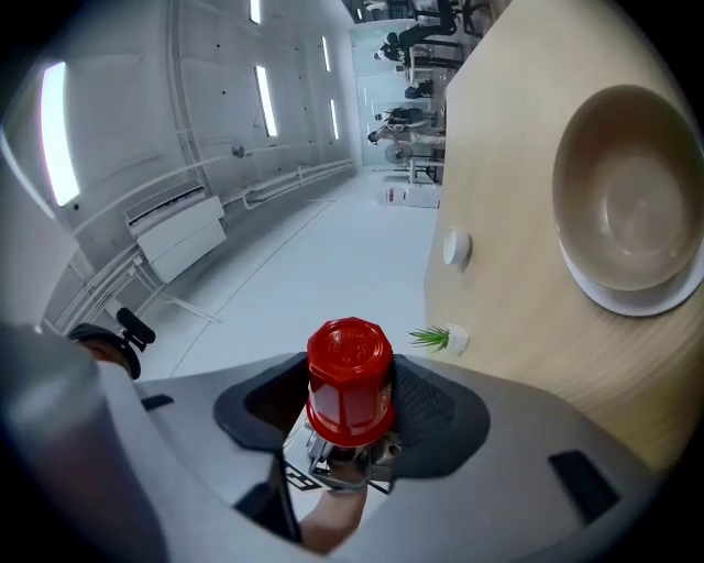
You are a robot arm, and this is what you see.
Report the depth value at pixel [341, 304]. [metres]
1.04
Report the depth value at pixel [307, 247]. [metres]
1.66
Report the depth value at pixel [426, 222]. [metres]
1.85
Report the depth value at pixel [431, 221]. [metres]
1.87
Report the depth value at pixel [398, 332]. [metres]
0.83
